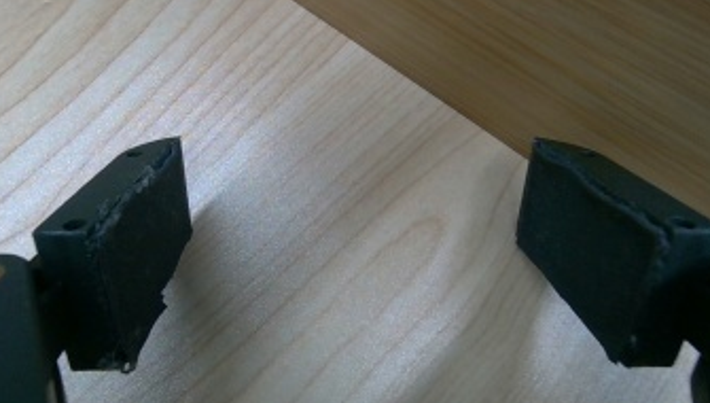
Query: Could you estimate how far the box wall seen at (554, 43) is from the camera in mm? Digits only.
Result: 84
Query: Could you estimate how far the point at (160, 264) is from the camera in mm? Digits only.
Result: 78
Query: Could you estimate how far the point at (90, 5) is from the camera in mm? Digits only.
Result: 122
